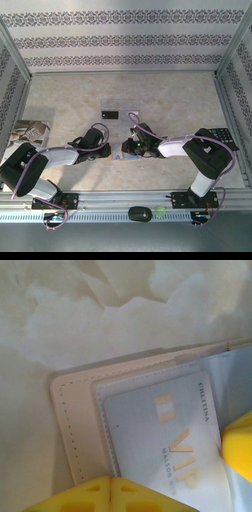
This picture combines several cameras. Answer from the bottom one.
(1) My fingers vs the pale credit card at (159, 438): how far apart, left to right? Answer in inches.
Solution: About 0.8 in right, I think.
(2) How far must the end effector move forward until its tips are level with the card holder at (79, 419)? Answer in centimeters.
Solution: About 0.9 cm, forward only.
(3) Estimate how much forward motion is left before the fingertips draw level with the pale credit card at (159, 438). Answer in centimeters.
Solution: I'd say 1.5 cm.
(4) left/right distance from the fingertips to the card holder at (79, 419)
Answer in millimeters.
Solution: Close to 12 mm left.
